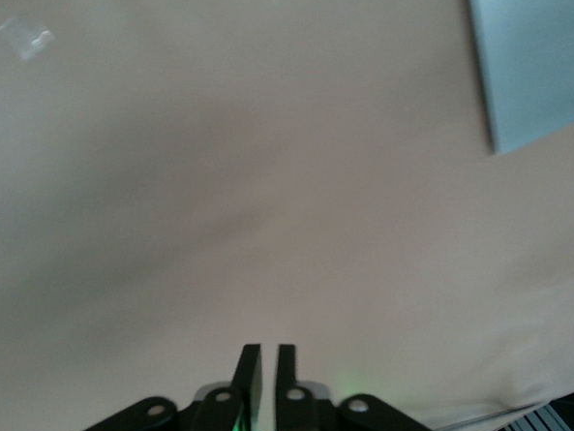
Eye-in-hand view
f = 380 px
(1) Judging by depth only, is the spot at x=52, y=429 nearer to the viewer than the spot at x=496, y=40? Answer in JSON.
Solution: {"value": false}
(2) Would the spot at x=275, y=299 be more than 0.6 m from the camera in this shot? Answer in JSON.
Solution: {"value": false}
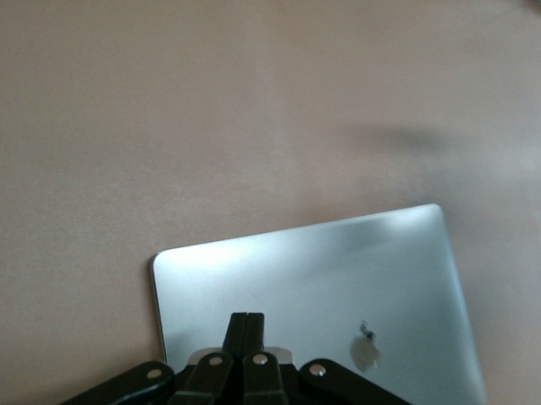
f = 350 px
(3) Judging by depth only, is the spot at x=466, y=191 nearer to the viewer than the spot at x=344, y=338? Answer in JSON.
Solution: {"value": false}
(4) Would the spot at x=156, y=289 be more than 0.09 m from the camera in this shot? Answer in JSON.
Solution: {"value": true}
